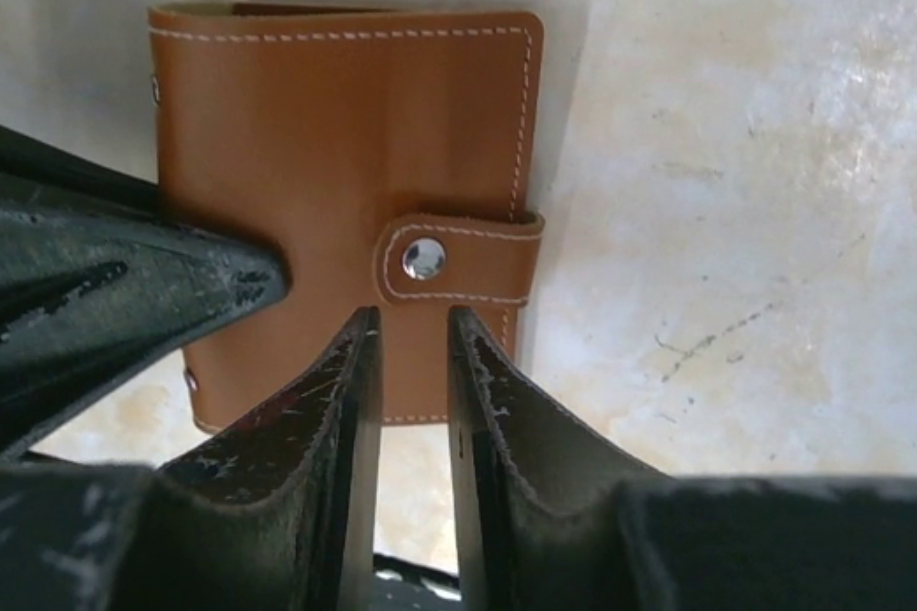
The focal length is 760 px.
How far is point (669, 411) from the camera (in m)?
0.192
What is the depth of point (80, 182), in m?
0.155
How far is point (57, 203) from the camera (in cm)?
13.9
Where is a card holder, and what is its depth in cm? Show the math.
Position in the image: (342, 176)
Endpoints: (192, 218), (539, 215)
Size in pixels = √((539 - 192)² + (218 - 215)²) = 347 px
Physical size ≈ 7.8 cm
Distance = focal length · physical size / size in pixels = 760 · 7.8 / 347 = 17.1 cm
